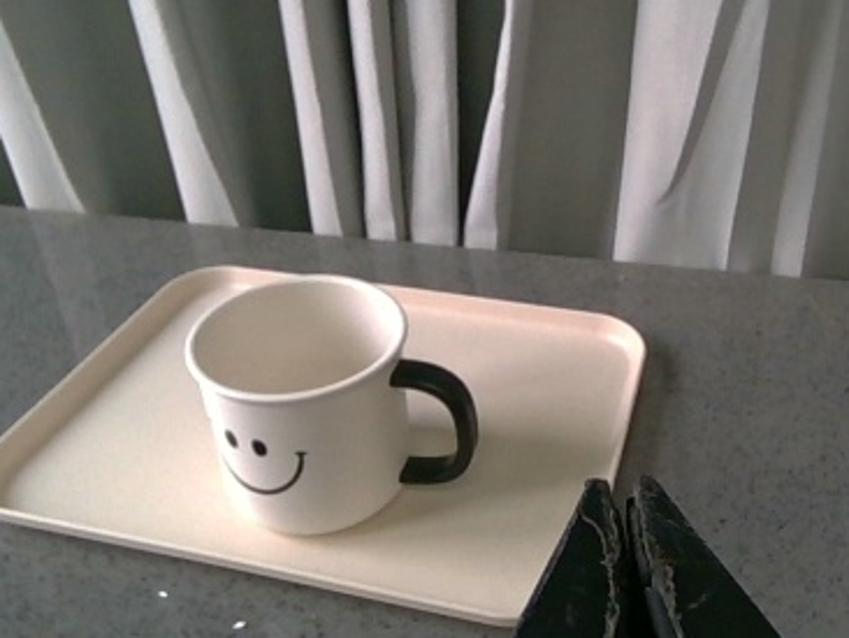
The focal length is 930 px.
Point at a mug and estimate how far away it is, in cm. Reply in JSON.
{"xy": [298, 363], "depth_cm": 45.4}
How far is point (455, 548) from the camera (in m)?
0.415
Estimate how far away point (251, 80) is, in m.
0.640
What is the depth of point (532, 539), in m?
0.421
